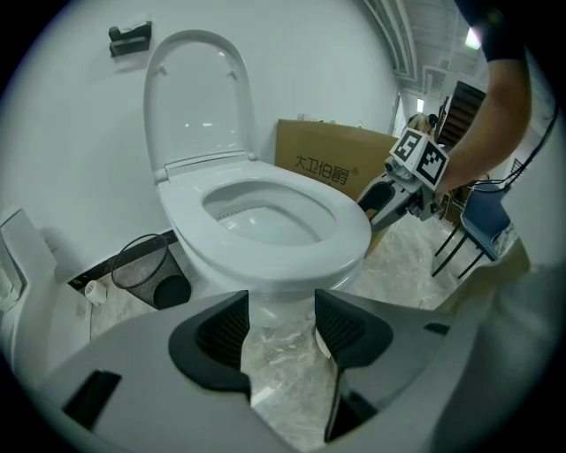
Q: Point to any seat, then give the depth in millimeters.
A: x=292, y=265, 124 millimetres
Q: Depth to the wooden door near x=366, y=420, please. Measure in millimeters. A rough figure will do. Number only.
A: not found
